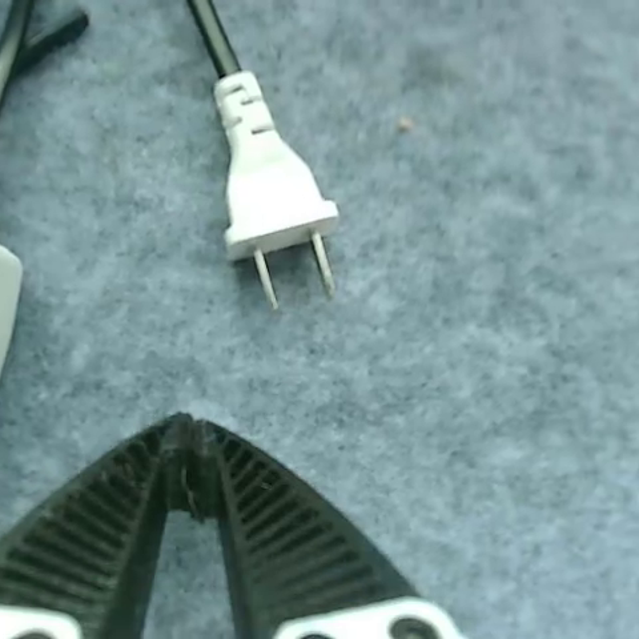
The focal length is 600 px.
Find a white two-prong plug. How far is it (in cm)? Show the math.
Pixel: (278, 207)
Edge pixels: (227, 192), (317, 185)
Size in pixels = sqrt((317 - 227)^2 + (192 - 185)^2) = 90 px
Physical size ≈ 1.9 cm
Depth = focal length * physical size / size in pixels = 600 * 1.9 / 90 = 12.7 cm
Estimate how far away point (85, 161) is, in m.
0.135
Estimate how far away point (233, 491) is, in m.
0.101
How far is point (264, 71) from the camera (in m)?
0.139
